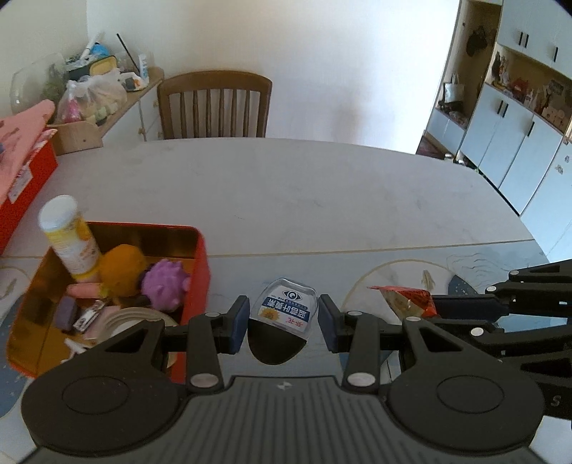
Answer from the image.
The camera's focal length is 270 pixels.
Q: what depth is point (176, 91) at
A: Approximately 86.7 centimeters.
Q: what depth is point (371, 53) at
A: Approximately 90.9 centimeters.
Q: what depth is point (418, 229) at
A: Approximately 38.3 centimeters.
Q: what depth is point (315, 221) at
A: Approximately 36.9 centimeters.
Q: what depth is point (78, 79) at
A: Approximately 51.8 centimeters.
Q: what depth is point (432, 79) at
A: Approximately 100.3 centimeters.
